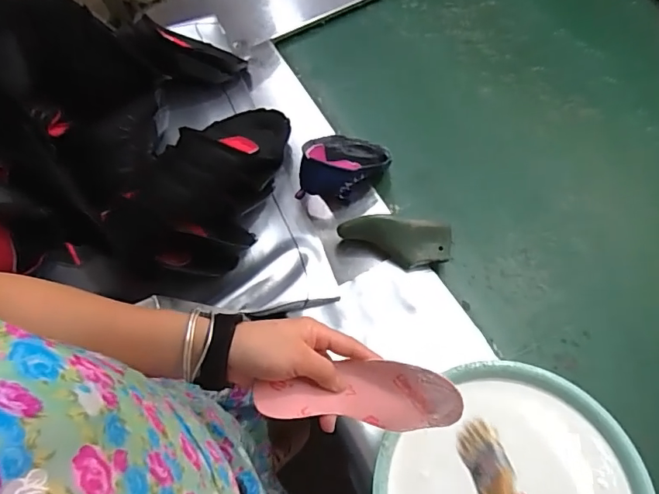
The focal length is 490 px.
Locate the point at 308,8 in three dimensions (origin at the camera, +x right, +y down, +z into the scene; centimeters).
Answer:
(-4.6, -51.5, 106.6)

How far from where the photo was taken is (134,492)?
258 mm

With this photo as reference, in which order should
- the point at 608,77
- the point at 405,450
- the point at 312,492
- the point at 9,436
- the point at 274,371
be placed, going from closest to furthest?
the point at 9,436 → the point at 274,371 → the point at 405,450 → the point at 608,77 → the point at 312,492

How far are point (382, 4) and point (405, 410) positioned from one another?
93.7cm

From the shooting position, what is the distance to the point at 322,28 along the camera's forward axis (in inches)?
41.78

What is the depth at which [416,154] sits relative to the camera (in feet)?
3.096

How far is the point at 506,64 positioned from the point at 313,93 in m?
0.395

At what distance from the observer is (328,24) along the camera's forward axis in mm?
1063

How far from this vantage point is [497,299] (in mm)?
796

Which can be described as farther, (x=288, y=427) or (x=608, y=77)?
(x=288, y=427)

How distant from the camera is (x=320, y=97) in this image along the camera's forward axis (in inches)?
39.31

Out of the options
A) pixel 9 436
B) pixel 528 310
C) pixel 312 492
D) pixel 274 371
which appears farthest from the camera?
pixel 312 492

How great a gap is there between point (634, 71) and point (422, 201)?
0.496m

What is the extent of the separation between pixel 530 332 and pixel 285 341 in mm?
499

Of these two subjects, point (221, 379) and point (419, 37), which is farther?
point (419, 37)

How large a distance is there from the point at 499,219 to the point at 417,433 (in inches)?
16.48

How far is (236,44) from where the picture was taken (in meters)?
1.023

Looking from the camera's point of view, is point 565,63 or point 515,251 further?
point 565,63

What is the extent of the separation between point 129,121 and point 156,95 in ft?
0.339

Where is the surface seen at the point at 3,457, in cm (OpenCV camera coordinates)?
(-13.3, 8.6, 20.2)

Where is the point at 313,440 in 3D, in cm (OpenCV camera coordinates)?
(-4.2, 51.3, 131.0)

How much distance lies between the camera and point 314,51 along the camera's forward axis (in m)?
1.042

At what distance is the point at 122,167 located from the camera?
2.579 feet
